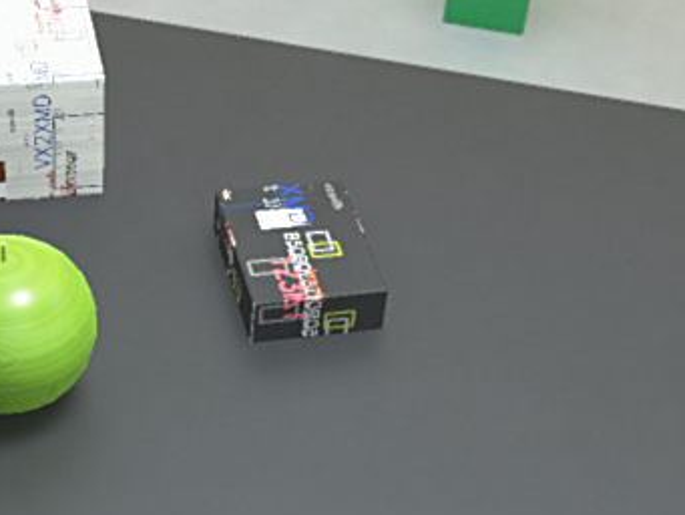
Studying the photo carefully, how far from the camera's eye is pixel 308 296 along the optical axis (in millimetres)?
838

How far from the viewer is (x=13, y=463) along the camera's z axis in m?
0.772

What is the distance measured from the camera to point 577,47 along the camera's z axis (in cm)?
271.1

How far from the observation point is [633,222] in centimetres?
95.2

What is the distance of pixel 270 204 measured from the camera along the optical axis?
0.890 meters

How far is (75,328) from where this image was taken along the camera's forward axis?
0.764 m

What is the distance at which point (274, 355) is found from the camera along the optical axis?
84.4 centimetres

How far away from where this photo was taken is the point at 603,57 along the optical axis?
269.6 centimetres
